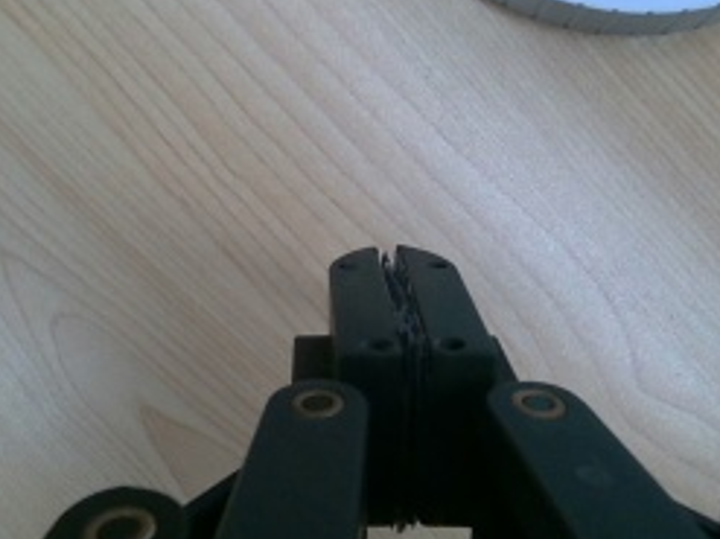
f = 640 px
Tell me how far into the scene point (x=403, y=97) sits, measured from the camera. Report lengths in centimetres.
Somewhere near 20.4 cm.
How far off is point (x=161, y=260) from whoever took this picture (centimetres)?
It's about 20.6 cm away.
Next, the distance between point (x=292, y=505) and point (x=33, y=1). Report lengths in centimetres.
roughly 21.5 cm
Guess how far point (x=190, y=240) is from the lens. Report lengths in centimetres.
Looks like 20.6 cm.
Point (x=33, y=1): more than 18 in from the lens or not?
no
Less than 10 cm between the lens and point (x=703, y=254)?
no
